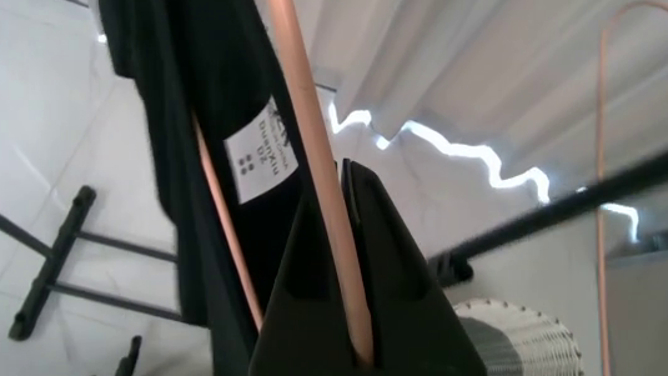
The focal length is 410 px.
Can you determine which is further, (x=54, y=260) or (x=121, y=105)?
(x=121, y=105)

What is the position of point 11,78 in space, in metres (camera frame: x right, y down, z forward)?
(-0.965, -0.330, 1.142)

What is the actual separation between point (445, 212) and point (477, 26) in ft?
1.953

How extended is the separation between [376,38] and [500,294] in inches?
33.85

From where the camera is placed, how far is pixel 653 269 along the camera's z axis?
4.242 ft

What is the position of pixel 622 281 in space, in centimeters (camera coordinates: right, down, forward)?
(93.3, 30.4, 136.6)

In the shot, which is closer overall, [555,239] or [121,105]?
[121,105]

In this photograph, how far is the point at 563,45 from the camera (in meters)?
1.013

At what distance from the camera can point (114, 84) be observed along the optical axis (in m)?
1.224

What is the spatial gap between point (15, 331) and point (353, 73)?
43.62 inches

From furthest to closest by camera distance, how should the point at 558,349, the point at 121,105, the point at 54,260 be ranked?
the point at 121,105, the point at 54,260, the point at 558,349

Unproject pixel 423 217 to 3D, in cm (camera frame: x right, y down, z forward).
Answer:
(28.9, 9.8, 133.3)

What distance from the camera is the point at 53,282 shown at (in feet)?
3.177

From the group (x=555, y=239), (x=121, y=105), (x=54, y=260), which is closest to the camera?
(x=54, y=260)

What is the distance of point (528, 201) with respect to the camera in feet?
4.776

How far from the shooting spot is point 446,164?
1422 mm

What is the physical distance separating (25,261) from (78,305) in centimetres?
17.9

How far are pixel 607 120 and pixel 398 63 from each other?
1.950 feet

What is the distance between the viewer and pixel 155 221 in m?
1.104

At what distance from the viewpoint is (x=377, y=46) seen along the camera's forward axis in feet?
3.575

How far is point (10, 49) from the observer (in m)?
1.173

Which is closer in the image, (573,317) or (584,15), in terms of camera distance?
(584,15)

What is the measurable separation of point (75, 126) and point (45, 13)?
438 millimetres
